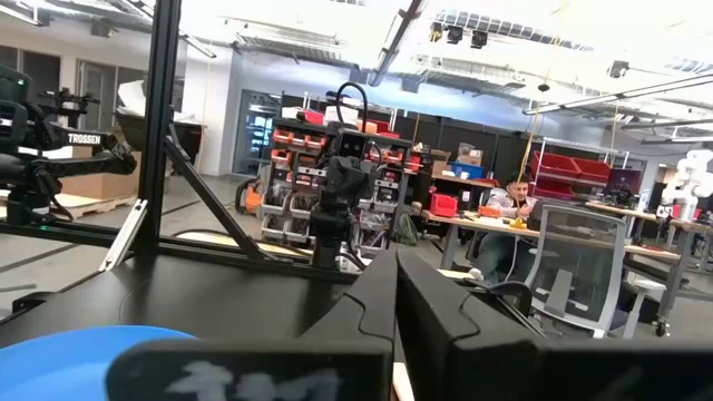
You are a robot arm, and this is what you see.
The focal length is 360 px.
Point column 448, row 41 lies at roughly 4.20 meters from the camera.
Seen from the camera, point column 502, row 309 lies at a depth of 0.71 meters.
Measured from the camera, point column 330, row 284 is 0.70 meters away.
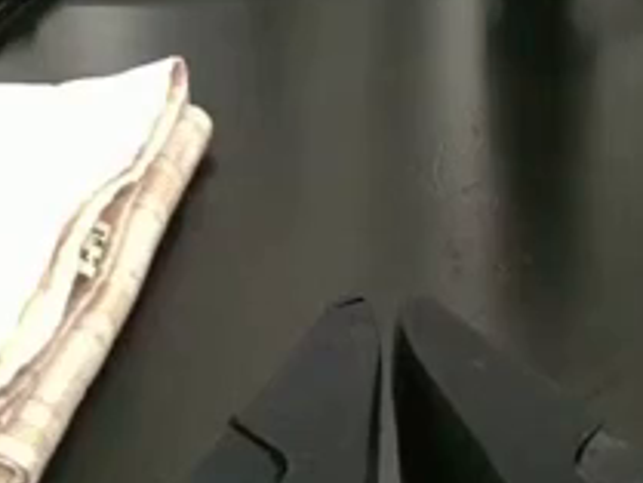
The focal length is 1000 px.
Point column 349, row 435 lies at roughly 0.07 meters from the camera.
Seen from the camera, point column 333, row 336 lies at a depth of 0.10 meters.
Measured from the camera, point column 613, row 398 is 0.32 meters away.
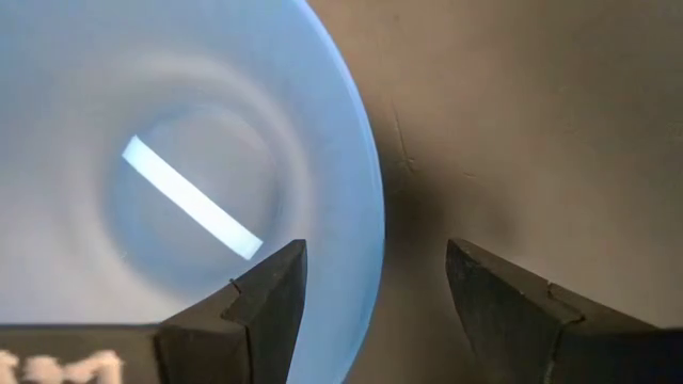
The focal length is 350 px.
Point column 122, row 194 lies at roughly 0.17 meters from the camera.
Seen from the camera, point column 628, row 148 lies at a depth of 0.14 meters.
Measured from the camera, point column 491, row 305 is 0.08 meters away.
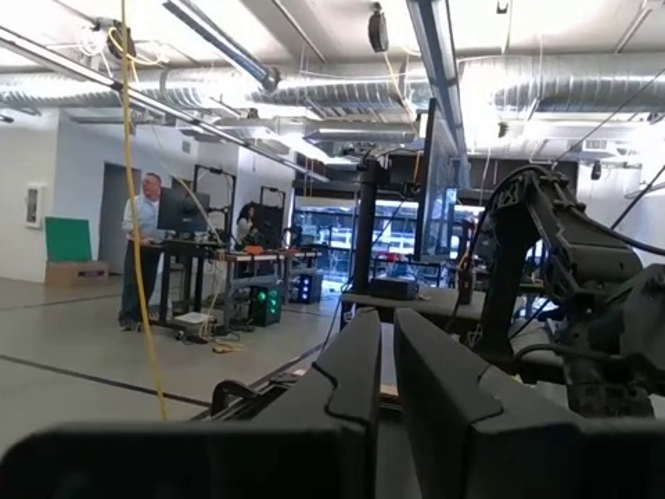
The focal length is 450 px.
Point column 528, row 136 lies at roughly 4.68 meters from the camera.
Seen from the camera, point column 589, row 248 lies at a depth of 0.38 meters.
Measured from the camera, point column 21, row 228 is 6.18 meters away.
